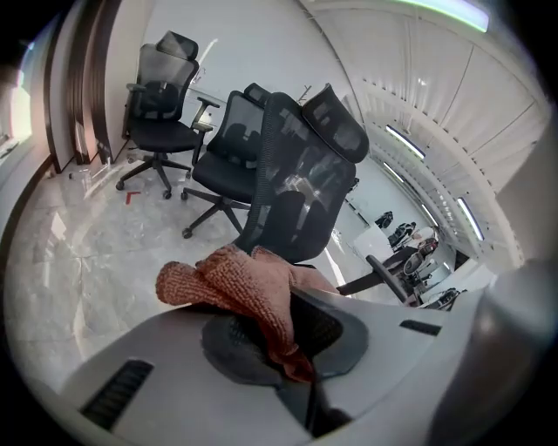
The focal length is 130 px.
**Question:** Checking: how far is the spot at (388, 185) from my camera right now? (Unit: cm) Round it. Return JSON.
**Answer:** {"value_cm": 456}

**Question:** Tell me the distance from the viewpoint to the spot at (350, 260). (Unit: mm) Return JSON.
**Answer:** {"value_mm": 2125}

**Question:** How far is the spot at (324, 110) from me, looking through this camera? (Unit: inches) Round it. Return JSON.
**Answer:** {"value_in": 13}

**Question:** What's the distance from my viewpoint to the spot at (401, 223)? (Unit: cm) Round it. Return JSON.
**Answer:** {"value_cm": 414}

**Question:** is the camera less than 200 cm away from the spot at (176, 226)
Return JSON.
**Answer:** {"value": true}

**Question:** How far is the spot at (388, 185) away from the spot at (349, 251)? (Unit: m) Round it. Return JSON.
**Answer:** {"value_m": 4.53}

